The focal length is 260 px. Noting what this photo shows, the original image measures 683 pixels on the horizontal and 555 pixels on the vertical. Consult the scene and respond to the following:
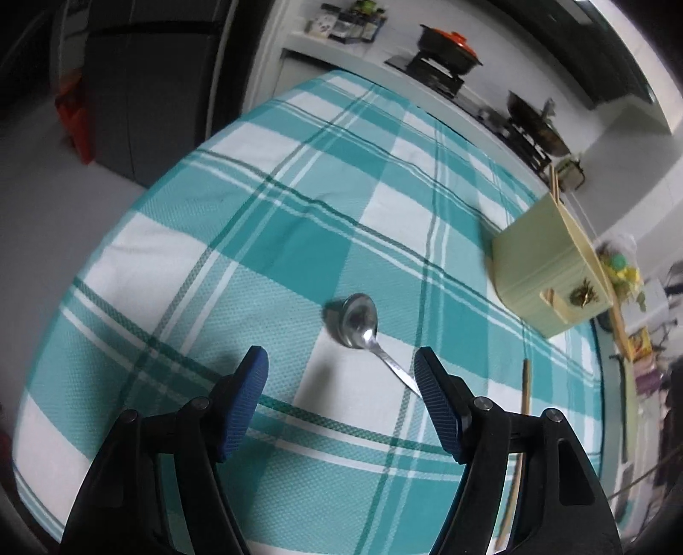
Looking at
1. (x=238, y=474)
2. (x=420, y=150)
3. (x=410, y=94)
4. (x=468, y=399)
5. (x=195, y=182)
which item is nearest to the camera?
(x=468, y=399)

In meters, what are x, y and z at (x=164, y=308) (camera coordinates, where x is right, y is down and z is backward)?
(-0.112, 0.016, -0.142)

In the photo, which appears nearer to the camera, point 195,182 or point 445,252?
point 195,182

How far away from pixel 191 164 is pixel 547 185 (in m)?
0.958

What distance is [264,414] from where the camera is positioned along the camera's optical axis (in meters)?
0.139

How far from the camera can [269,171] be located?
0.232 m

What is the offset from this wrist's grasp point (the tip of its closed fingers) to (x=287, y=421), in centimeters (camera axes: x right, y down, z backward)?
(-3.1, 4.9, -1.2)

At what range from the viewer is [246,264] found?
0.593ft

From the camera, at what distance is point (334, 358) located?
174mm

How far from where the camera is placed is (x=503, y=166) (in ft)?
1.860

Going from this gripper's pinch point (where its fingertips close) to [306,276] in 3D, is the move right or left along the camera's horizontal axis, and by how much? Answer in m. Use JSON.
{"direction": "left", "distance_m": 0.024}

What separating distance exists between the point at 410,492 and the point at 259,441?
0.379ft

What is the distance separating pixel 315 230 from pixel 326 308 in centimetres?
7.1

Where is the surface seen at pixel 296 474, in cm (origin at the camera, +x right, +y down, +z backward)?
(-2.6, 11.6, -12.7)

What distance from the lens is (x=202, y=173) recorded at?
0.201 m

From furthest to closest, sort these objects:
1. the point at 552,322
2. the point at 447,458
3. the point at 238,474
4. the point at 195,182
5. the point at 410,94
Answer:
the point at 410,94 > the point at 552,322 > the point at 195,182 > the point at 447,458 > the point at 238,474

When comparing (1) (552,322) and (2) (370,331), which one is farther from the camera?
(1) (552,322)

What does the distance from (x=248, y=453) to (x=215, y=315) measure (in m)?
0.089

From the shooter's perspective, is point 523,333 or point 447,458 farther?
point 523,333

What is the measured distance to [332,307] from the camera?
0.631 feet

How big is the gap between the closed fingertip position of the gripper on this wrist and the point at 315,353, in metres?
0.045

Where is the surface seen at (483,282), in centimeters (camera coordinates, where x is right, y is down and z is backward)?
(17.2, 0.0, -28.4)

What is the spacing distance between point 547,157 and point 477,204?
69.9 centimetres

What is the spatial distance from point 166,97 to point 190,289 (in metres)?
0.846

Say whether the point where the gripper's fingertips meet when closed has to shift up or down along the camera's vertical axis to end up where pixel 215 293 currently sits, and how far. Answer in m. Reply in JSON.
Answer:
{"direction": "up", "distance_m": 0.027}

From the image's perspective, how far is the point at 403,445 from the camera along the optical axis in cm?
16.0

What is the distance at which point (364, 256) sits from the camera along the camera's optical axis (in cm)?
22.7
